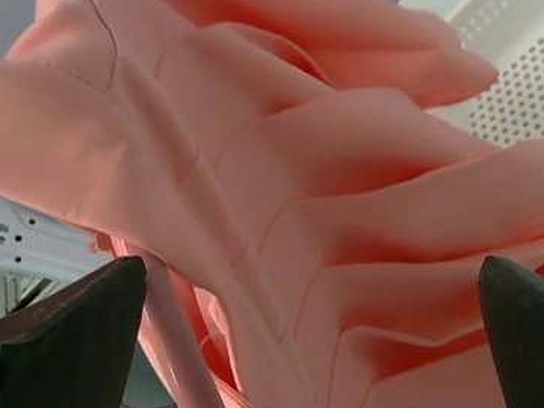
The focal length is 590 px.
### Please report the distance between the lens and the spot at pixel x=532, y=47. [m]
0.571 meters.

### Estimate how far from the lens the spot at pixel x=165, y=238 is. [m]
0.158 meters.

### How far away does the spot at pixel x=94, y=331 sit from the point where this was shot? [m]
0.121 meters.

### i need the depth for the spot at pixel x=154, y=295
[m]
0.151 meters.

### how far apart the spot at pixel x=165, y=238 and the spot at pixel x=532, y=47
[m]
0.530 meters.

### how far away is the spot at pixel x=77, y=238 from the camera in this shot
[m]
0.533 meters.

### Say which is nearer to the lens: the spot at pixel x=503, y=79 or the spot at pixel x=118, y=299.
The spot at pixel x=118, y=299.

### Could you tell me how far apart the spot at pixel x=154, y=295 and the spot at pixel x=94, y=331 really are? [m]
0.031 meters.

